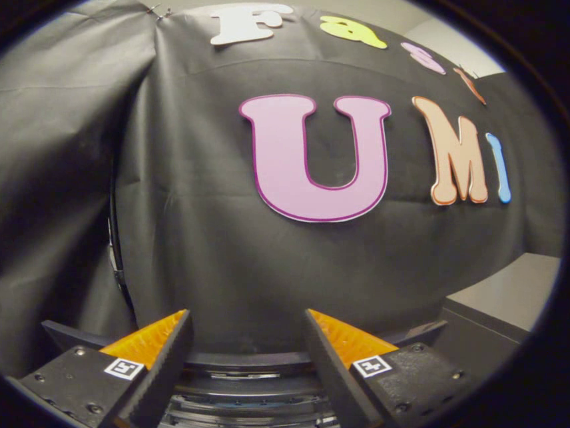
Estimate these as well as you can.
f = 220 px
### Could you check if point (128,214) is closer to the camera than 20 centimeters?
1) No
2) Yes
1) No

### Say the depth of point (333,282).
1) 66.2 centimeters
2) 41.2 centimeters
2) 41.2 centimeters

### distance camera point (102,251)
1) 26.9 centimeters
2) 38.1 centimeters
1) 26.9 centimeters

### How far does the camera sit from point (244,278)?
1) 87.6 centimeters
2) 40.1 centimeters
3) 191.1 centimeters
2) 40.1 centimeters

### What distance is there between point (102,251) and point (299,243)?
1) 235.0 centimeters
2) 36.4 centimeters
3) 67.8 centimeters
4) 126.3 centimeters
2) 36.4 centimeters

